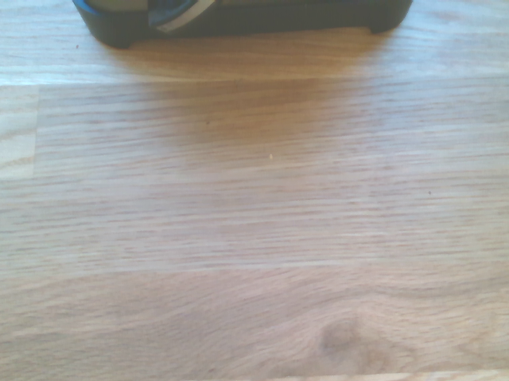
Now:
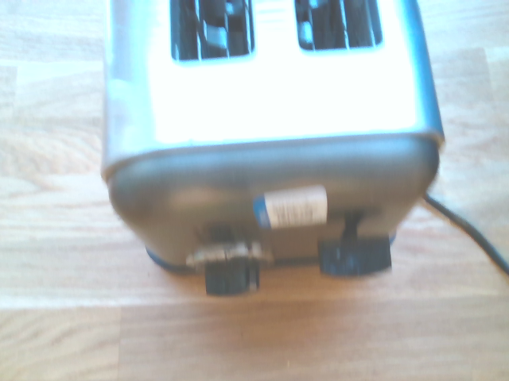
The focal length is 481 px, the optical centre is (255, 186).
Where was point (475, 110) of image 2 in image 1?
out of view
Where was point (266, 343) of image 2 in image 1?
[240, 133]
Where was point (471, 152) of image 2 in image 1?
out of view
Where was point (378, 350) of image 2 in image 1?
[393, 140]
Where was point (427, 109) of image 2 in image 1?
out of view
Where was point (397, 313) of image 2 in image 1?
[420, 94]
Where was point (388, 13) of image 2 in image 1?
out of view
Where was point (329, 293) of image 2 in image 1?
[328, 70]
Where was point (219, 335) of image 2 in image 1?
[177, 123]
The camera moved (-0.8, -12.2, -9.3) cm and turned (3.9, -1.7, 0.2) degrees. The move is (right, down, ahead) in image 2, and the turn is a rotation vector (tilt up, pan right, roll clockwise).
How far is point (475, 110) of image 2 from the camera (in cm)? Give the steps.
In image 1: out of view, so can't triangulate
Depth ≈ 38.9 cm
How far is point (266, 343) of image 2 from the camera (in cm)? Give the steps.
In image 1: (240, 133)
Lens distortion: small
Without the rotation = (240, 133) rotated by (-3.9, 1.7, -0.2) degrees = (254, 166)
Shift in y = 166 − 343 = -177 px
Pixels from centre = 166 − 186 = -20 px
Depth = (focal length × move down − pixels from centre × move ahead) / shift = (481 × (-12.2) − (-20) × (-9.3)) / (-177) = (-5868.2 − 186) / (-177) = -6054.2 / (-177) = 34.2 cm
